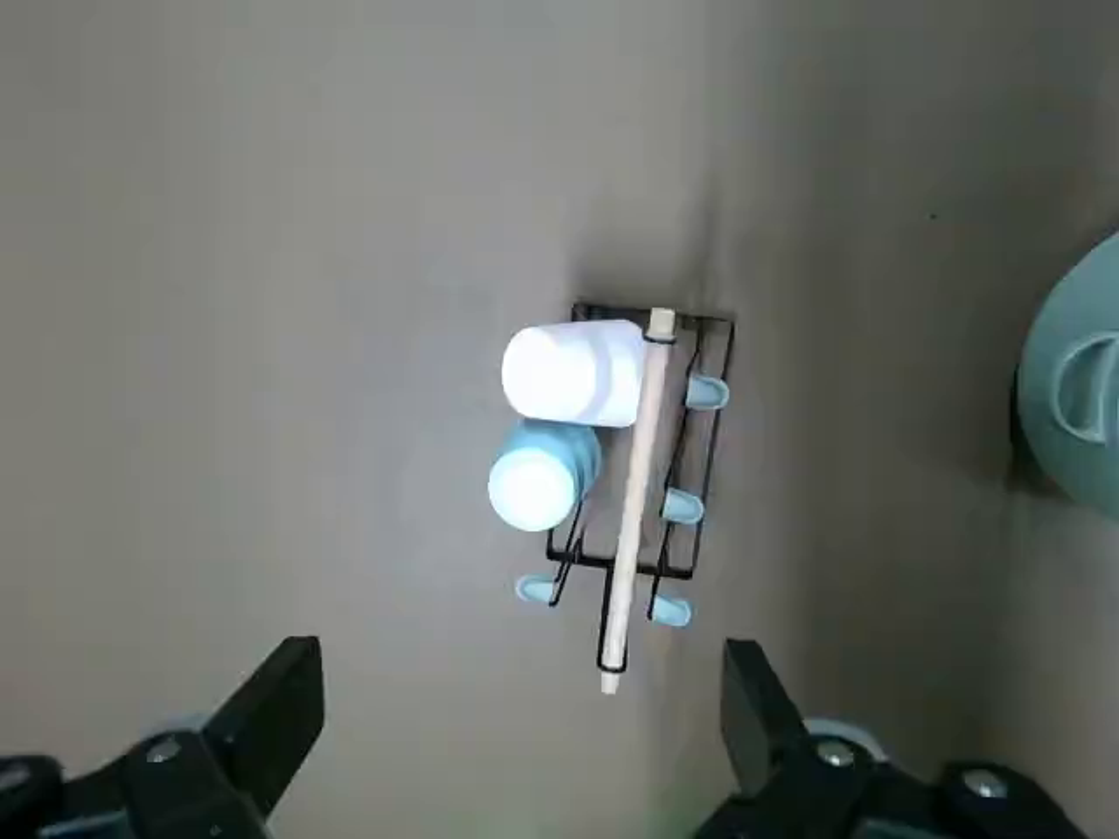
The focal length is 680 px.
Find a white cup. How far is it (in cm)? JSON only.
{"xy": [572, 373], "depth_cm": 42.4}
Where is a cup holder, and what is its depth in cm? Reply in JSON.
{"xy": [632, 488], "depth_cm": 41.6}
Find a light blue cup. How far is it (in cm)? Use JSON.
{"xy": [542, 476], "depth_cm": 42.8}
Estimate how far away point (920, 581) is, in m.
0.586
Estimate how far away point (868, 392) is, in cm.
55.6
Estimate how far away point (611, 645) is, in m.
0.449
